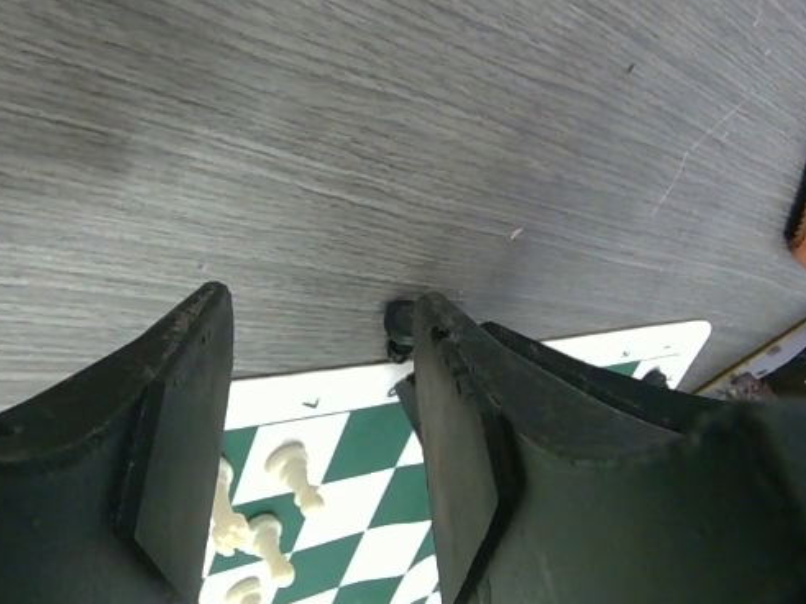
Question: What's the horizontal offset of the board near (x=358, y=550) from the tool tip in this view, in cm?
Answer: 1.4 centimeters to the right

